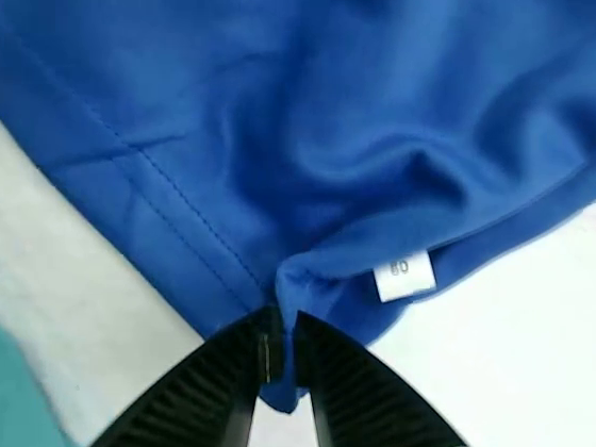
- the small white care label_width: 1 cm
